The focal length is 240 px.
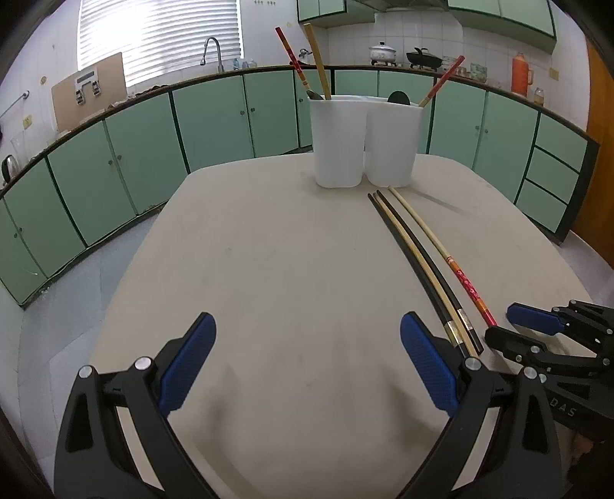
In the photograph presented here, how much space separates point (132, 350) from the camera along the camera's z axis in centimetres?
14.4

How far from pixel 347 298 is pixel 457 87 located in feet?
5.391

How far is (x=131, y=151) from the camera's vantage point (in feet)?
3.292

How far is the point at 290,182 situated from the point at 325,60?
2.731 metres

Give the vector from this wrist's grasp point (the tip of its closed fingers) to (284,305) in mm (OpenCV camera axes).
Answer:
(-18, 7, 49)

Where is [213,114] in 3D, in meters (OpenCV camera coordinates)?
(-0.606, -0.882, 1.241)

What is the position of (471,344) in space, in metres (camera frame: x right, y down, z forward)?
(0.120, 0.068, 0.133)

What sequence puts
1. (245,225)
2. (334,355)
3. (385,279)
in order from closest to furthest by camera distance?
(334,355), (385,279), (245,225)

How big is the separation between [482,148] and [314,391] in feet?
5.498

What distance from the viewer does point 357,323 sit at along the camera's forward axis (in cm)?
16.4

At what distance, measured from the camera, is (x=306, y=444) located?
102 millimetres

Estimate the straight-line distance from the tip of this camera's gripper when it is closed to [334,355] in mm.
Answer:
41

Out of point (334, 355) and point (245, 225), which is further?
point (245, 225)

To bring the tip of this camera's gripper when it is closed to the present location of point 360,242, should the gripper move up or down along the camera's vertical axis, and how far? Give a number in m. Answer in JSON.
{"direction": "up", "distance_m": 0.045}

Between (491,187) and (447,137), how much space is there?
1.306 metres

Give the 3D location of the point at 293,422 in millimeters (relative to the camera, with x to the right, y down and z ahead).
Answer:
(-9, 101, 113)

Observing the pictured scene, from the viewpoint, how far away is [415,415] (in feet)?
0.354

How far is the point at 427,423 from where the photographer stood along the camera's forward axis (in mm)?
102

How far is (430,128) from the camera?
133.7cm

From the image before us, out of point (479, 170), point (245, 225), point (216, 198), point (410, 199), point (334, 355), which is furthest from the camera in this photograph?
point (479, 170)

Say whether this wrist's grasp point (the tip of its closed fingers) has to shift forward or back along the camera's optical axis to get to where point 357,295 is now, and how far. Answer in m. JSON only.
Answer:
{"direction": "forward", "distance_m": 0.052}

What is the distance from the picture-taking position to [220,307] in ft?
0.589

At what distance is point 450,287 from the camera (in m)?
0.180

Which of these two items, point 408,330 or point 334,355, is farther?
point 334,355

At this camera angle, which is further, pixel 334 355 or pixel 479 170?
pixel 479 170

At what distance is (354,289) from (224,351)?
0.112 m

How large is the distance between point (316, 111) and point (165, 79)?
1.920m
